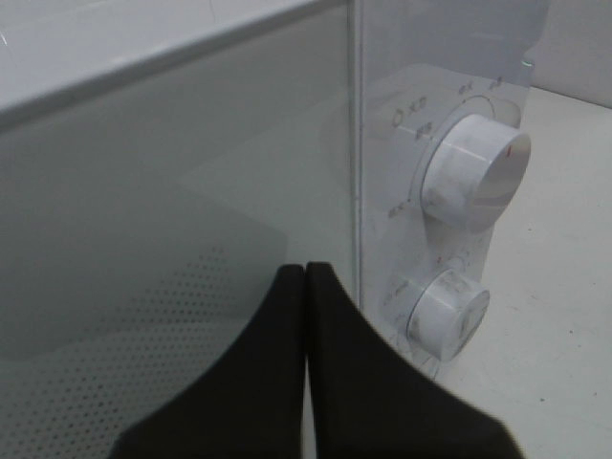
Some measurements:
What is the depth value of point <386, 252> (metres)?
About 0.174 metres.
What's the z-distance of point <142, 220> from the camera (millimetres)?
Somewhere near 95 millimetres.
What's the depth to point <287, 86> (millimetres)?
Approximately 108 millimetres.
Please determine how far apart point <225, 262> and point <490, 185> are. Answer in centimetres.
Looks like 9.9 centimetres.
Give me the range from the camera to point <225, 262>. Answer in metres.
Roughly 0.117 metres from the viewpoint.
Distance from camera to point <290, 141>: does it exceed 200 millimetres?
no
